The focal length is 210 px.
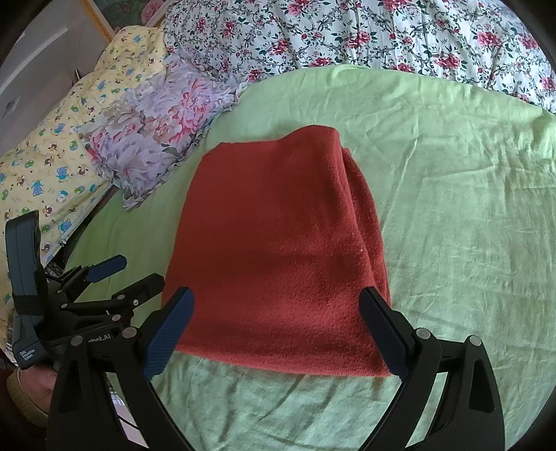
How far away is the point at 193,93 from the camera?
0.412 m

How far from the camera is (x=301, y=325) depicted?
156 mm

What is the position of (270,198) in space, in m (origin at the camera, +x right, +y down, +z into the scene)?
(-0.005, -0.032, 0.225)

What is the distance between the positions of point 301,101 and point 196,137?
256 millimetres

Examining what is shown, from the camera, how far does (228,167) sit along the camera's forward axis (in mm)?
288

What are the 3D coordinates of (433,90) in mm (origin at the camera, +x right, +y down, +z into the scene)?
(272, -238, 229)

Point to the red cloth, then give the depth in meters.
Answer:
(274, 243), 0.192 meters

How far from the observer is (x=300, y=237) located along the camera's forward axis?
0.185 metres

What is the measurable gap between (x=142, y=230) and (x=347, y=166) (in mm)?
386

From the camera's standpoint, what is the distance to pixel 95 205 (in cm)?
40.5

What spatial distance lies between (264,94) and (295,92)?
0.248 feet

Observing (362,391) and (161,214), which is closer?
(362,391)

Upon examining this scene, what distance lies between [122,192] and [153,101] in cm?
24.7

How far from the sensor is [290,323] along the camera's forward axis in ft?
0.521

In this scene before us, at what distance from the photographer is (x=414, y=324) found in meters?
0.142

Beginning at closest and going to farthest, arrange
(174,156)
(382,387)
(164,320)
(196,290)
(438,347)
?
(438,347) → (164,320) → (382,387) → (196,290) → (174,156)

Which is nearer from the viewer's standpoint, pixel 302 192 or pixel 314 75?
pixel 302 192

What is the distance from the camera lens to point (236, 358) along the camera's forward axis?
0.522 feet
